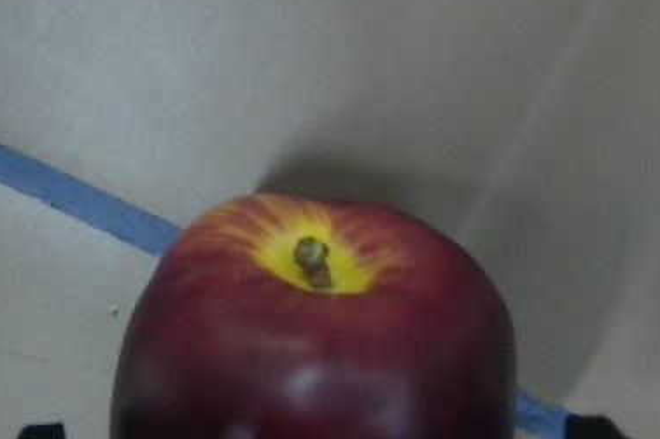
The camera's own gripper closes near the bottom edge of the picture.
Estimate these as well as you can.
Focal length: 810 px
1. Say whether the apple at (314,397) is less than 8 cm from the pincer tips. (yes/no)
Yes.
